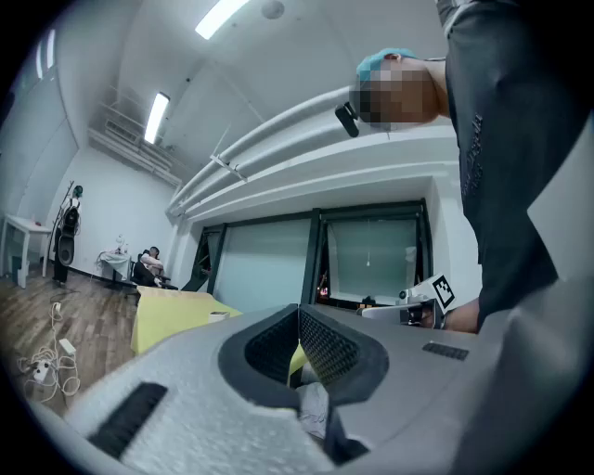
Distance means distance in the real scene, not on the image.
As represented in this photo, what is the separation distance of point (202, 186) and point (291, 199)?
1.474m

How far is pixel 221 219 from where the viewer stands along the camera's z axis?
82.65 inches

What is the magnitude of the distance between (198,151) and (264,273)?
2.850m

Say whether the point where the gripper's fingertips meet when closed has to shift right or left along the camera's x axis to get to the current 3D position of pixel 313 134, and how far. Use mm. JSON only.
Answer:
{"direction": "right", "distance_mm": 96}

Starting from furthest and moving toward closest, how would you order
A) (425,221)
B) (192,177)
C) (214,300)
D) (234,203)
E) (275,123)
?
1. (192,177)
2. (234,203)
3. (214,300)
4. (425,221)
5. (275,123)

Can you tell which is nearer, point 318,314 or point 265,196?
point 318,314

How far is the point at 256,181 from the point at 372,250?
4.396ft

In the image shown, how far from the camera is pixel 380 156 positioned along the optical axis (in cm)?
84.2

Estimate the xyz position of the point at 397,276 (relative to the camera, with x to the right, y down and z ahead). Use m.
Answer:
(0.883, 0.345, 1.062)

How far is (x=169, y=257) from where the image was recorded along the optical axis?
2426 mm

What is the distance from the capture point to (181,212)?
2.600m

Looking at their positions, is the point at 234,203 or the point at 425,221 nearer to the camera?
the point at 425,221

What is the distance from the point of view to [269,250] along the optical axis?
66.05 inches

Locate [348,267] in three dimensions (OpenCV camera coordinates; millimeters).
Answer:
(489, 295, 1285)

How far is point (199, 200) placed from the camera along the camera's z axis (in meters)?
1.929

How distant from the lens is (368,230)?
125.1cm

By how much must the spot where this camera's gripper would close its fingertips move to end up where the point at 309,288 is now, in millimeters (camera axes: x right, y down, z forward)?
(92, 380, 1011)

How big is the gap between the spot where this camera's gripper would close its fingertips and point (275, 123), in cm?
101.2

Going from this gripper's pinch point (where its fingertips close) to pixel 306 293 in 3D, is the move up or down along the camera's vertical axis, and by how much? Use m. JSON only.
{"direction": "down", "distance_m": 0.420}

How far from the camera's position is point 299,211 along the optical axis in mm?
1494

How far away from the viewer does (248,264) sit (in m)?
1.780

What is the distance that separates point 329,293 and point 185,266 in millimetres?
2690

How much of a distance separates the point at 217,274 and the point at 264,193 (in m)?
1.546

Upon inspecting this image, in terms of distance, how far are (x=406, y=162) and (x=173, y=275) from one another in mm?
3979

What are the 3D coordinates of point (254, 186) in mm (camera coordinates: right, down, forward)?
(-471, -563, 1462)

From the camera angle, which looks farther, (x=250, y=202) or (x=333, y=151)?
(x=250, y=202)

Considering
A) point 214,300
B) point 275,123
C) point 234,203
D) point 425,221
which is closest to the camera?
point 275,123
